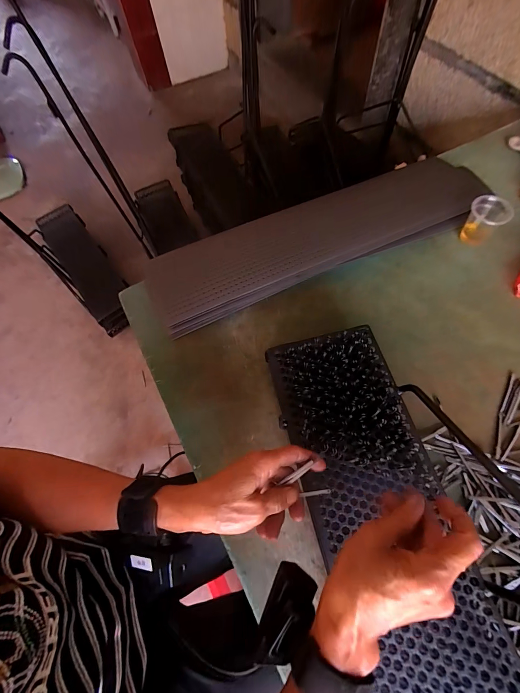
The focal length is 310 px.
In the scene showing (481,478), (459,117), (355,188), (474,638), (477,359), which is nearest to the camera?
(474,638)

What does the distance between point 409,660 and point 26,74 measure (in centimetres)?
237.6

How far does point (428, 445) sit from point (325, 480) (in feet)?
0.554

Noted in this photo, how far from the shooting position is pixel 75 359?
1124 millimetres

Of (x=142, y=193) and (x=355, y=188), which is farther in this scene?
(x=142, y=193)

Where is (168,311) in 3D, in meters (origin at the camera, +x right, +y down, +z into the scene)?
(-0.140, -0.052, 0.487)

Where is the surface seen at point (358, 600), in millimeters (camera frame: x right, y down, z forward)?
(69, 177, 204)

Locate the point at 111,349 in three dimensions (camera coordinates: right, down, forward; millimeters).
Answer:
(-527, 16, 1137)

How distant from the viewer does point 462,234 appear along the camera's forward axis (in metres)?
0.570

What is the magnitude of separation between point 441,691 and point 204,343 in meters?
0.458

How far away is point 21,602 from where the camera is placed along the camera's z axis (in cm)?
21.7

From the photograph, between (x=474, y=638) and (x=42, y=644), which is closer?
(x=42, y=644)

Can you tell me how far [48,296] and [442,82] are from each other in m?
1.531

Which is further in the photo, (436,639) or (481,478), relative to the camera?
(481,478)

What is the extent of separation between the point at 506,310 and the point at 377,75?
47.78 inches

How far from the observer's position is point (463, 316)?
1.619 ft

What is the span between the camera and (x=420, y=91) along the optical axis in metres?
1.084

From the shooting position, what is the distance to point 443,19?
3.154ft

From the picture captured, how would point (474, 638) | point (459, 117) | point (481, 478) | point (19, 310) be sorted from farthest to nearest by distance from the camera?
point (19, 310) → point (459, 117) → point (481, 478) → point (474, 638)

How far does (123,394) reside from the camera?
3.521 ft

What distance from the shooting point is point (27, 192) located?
143.9cm

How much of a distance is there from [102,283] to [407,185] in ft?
3.270

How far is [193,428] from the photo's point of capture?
434 mm
